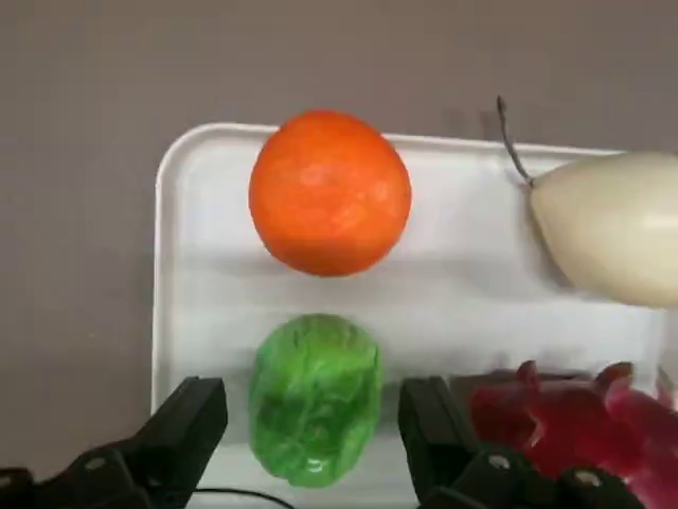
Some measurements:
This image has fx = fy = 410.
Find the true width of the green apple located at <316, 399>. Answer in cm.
6.0 cm
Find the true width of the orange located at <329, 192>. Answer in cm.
6.8 cm
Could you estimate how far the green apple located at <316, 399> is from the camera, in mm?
167 mm
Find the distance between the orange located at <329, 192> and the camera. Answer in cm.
15.9 cm
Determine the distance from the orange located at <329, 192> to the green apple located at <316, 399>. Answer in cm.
8.4 cm
